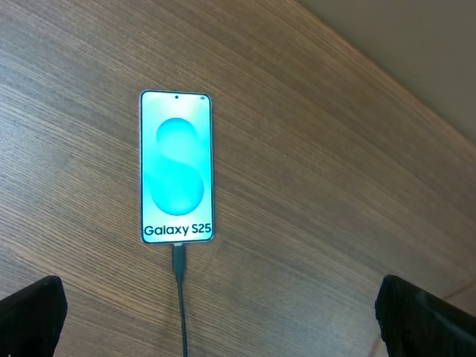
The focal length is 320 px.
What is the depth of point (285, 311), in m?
0.346
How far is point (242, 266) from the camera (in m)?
0.335
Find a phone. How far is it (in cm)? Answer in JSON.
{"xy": [176, 112], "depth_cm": 32.1}
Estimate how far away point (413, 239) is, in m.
0.406
